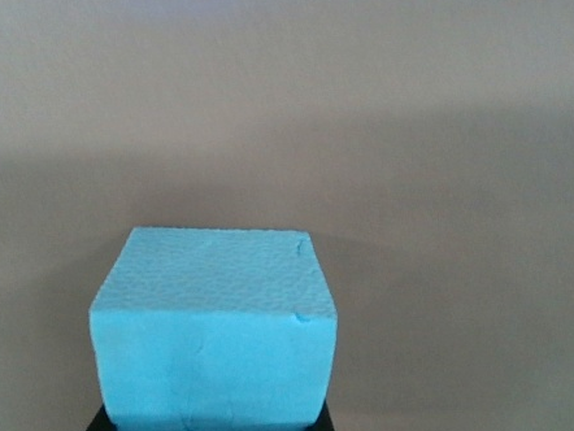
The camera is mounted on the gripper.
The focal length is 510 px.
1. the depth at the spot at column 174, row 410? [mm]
121 millimeters
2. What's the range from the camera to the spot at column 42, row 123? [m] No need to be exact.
0.15 meters
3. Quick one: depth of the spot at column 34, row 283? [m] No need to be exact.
0.16 meters
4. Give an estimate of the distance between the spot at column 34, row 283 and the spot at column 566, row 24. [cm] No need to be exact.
18 centimeters
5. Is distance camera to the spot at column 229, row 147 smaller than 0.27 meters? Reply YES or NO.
YES
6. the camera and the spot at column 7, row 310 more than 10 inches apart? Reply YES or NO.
NO
